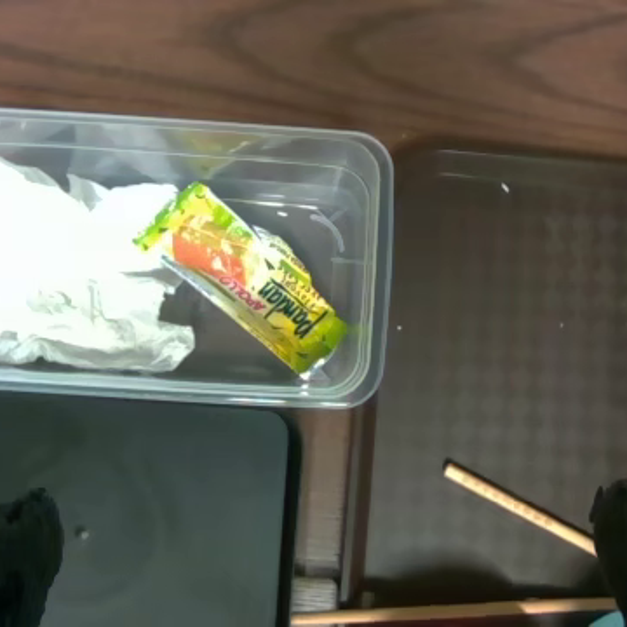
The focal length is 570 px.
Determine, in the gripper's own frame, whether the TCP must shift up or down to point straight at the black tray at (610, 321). Down.
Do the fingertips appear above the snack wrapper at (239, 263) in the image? No.
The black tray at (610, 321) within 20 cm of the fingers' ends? No.
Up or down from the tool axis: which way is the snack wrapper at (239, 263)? Down.
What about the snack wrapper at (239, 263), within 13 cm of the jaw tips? No.
